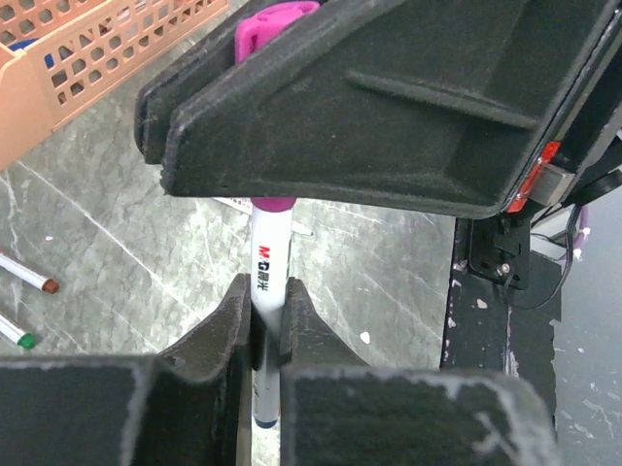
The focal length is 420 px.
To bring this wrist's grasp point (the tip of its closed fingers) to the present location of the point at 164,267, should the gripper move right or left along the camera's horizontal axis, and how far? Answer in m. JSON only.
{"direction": "left", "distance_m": 0.108}

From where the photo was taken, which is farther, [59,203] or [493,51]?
[59,203]

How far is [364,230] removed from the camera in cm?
41.1

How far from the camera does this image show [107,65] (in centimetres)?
37.9

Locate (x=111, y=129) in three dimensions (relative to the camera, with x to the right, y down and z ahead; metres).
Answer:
(-0.185, -0.096, 0.379)

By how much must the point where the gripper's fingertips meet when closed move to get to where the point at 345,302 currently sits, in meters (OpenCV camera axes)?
(0.043, 0.043, 0.225)

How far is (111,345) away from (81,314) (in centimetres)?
3.4

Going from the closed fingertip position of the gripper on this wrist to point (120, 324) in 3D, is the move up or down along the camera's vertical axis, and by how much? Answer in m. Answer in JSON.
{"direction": "down", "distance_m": 0.052}

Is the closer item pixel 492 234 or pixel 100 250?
pixel 100 250

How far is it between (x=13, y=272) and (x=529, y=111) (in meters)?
0.344

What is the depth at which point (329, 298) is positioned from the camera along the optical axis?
0.371 m

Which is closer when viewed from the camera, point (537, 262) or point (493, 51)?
point (493, 51)

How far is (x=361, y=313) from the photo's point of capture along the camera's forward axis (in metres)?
0.374

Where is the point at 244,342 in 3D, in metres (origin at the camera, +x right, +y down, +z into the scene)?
(-0.014, 0.023, 0.087)

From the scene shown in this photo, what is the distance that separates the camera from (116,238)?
34.0 cm

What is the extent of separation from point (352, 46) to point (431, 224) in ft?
1.267

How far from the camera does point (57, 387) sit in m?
0.032

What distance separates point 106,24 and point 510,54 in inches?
14.52

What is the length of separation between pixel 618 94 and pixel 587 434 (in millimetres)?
400

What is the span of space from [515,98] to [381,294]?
0.308 meters

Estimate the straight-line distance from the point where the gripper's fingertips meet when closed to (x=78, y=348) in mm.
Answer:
228

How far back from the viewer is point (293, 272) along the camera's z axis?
372 mm

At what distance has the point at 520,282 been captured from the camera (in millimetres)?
426

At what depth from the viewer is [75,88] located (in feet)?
1.203

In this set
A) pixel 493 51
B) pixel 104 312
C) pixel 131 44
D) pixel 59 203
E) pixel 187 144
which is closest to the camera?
pixel 187 144

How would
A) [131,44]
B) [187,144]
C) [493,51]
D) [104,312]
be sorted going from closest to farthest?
[187,144], [493,51], [104,312], [131,44]

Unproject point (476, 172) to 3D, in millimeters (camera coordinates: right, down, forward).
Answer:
(39, -14, 101)
